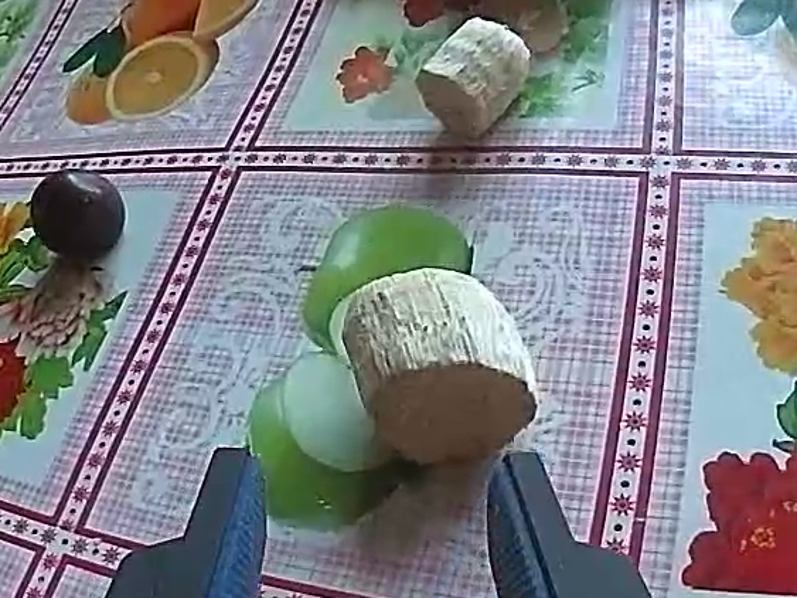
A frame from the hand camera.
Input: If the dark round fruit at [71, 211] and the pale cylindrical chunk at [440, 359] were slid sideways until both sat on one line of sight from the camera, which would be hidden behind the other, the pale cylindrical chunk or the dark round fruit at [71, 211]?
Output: the dark round fruit
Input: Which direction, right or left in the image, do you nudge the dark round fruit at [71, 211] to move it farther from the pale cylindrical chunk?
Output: left
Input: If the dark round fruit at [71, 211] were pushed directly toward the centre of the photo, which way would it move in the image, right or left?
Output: right
